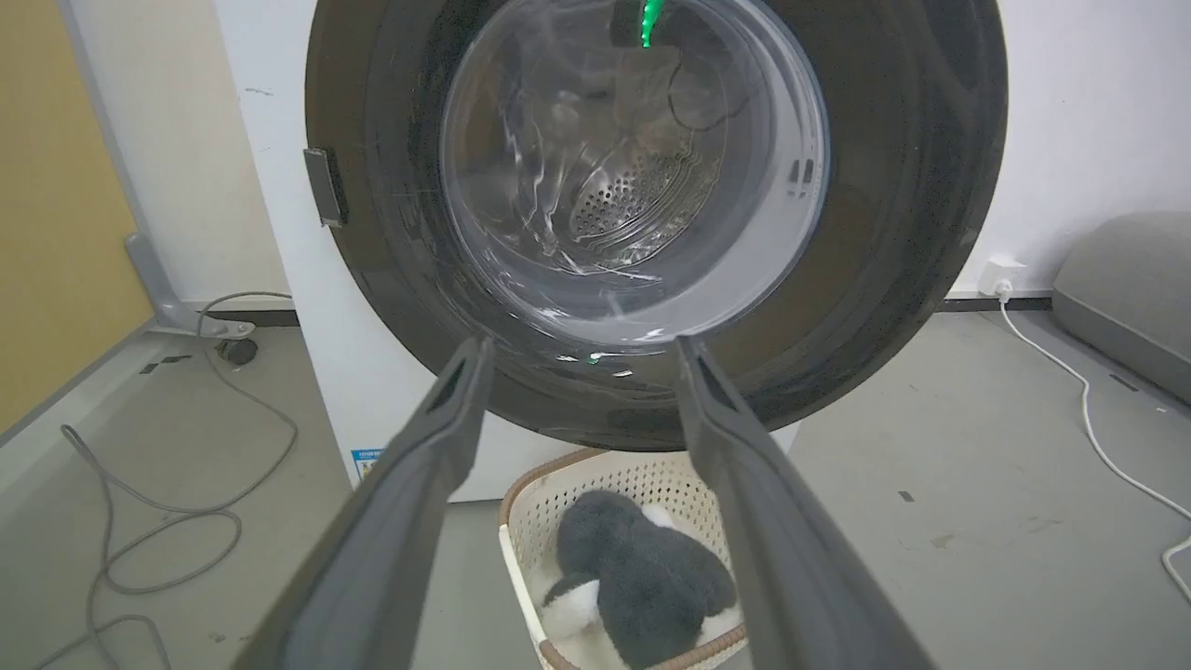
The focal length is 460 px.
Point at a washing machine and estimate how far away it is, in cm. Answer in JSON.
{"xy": [581, 178], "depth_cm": 46.5}
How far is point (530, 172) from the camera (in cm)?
45.1
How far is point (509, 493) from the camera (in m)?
0.498
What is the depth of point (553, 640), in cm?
49.8
